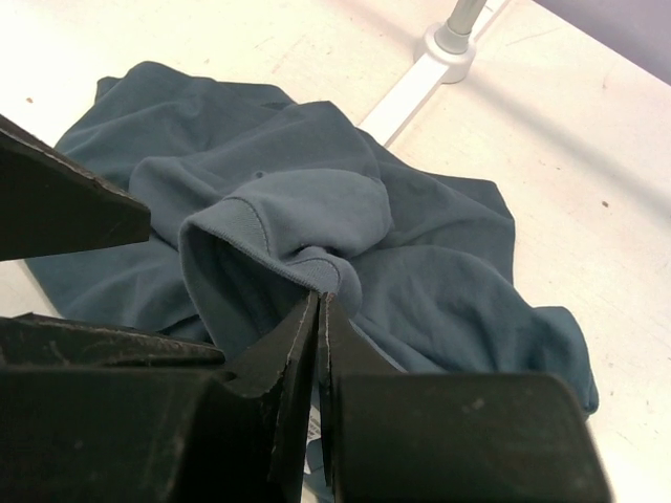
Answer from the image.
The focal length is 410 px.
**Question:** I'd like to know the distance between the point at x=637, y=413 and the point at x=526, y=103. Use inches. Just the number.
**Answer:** 12.2

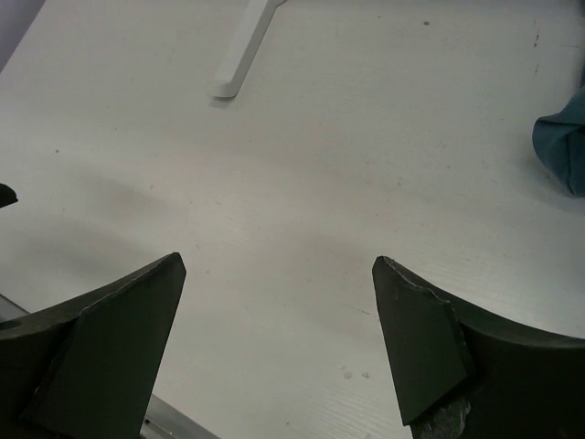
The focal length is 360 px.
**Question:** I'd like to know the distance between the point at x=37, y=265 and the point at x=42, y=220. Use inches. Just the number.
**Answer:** 2.6

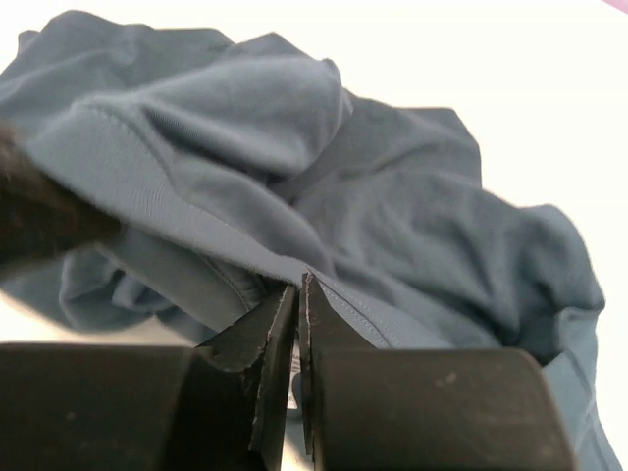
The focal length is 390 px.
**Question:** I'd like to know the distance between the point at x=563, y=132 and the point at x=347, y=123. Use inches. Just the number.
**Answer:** 8.9

